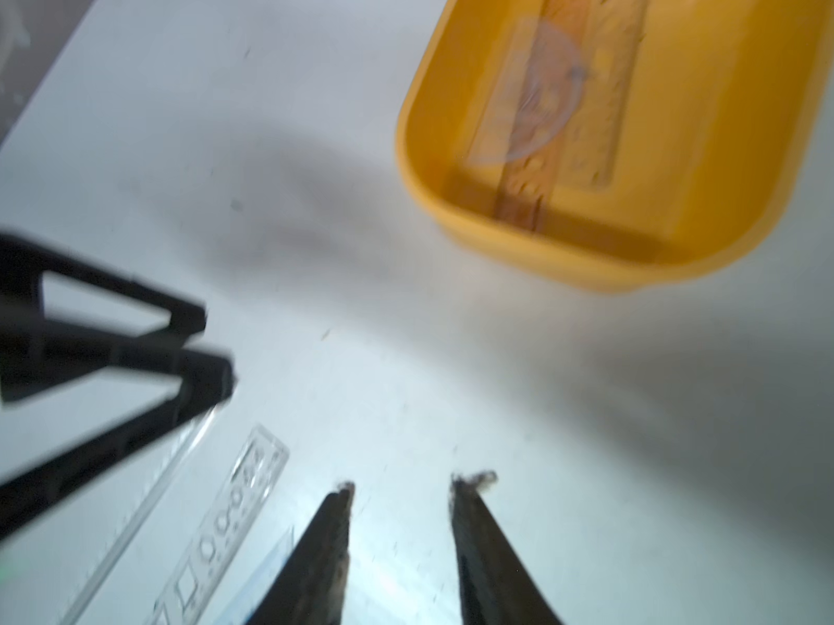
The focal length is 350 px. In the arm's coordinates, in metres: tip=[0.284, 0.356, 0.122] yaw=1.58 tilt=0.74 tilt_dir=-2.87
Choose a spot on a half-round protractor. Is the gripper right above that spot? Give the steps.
Half-round protractor: at (541, 108)
Where the gripper would land: (442, 456)
Error right in the image ≈ 0.070 m
Error up in the image ≈ 0.202 m
Image right, in the arm's axes = (cos(yaw), sin(yaw)) = (cos(1.58), sin(1.58)) = (-0.009, 1.000)
Image up, in the arm's axes = (-sin(yaw), cos(yaw)) = (-1.000, -0.009)
Move = error right × image right + error up × image up = 0.070 × (-0.009, 1.000) + 0.202 × (-1.000, -0.009) = (-0.203, 0.068) m
Target = tip + move = (0.284, 0.356) + (-0.203, 0.068) = (0.081, 0.424) m
Distance to move = √((-0.203)² + 0.068²) = 0.214 m
Lined up (within 0.02 m)? 0.214 ≥ 0.02, so no
